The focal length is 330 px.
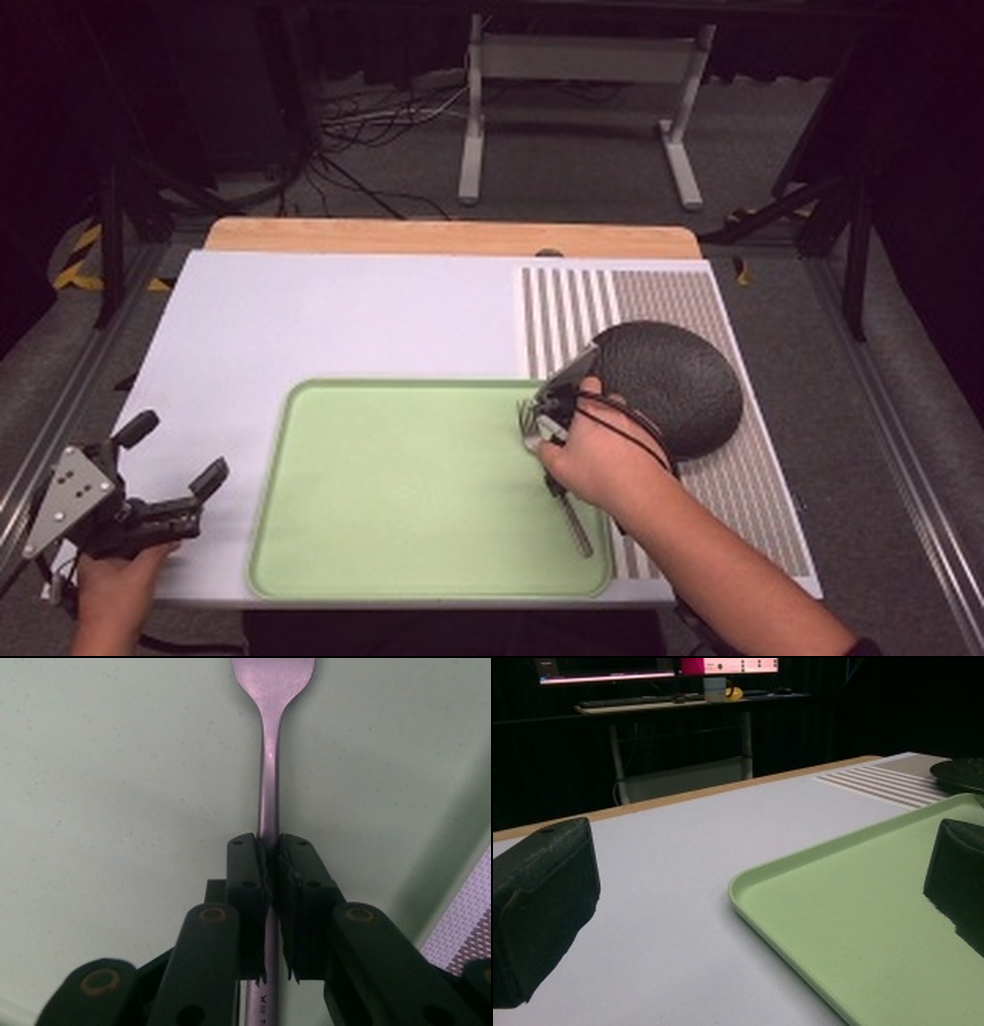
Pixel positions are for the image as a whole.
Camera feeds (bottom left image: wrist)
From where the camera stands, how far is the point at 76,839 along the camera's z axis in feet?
0.398

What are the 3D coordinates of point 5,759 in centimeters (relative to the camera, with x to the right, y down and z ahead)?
(-8.6, -3.0, 11.7)

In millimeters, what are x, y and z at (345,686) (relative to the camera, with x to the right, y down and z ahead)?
(29, -45, 97)

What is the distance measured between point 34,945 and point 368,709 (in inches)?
6.04

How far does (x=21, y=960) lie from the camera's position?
0.455 feet

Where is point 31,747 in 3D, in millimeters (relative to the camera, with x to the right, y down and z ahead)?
(-75, -33, 115)

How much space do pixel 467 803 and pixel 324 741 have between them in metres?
0.045

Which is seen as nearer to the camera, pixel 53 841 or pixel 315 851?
pixel 315 851

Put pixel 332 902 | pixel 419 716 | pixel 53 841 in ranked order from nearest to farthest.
1. pixel 332 902
2. pixel 419 716
3. pixel 53 841

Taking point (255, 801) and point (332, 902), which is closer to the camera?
point (332, 902)

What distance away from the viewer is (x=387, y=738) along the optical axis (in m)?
0.099

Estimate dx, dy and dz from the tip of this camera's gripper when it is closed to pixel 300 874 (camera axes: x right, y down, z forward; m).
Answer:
(0.006, -0.001, -0.035)

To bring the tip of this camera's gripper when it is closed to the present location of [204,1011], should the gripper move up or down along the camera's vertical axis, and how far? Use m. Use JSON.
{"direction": "down", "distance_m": 0.017}

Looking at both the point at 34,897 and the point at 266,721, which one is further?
the point at 34,897

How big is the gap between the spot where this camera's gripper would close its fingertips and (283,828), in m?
0.018

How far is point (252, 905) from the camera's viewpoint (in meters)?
0.074

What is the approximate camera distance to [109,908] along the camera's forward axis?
0.127 metres

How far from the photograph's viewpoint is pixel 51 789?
0.386 ft

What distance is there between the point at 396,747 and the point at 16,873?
0.473 feet

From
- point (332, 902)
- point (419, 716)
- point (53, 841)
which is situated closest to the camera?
point (332, 902)

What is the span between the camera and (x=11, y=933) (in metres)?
0.136

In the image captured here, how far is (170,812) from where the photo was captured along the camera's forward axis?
0.114m

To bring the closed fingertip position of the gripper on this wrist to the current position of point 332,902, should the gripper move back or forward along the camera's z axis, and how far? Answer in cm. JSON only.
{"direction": "back", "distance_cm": 3.9}

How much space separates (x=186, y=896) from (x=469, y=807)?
0.095 metres

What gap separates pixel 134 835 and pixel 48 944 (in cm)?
6.3

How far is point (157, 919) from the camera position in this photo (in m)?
0.125

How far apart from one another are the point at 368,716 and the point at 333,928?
0.064m
